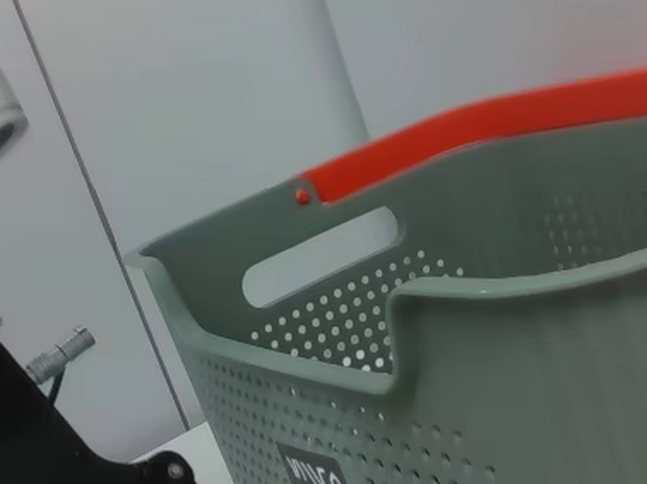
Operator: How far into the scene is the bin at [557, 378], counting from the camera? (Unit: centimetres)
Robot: 27.9 centimetres
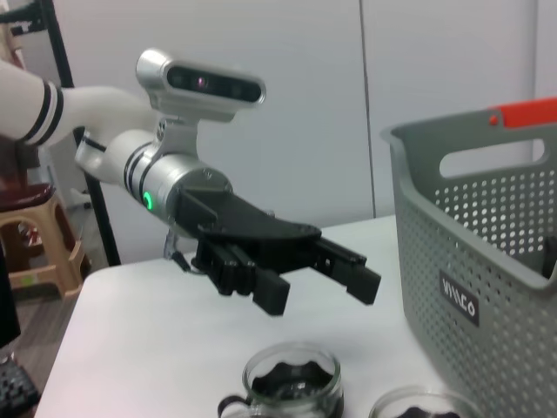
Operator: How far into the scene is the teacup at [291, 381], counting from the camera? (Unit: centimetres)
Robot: 42.6 centimetres
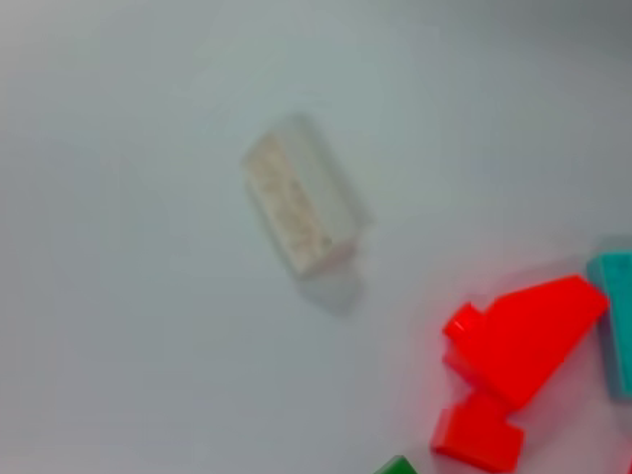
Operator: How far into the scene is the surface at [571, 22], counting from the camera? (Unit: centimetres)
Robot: 22.5 centimetres
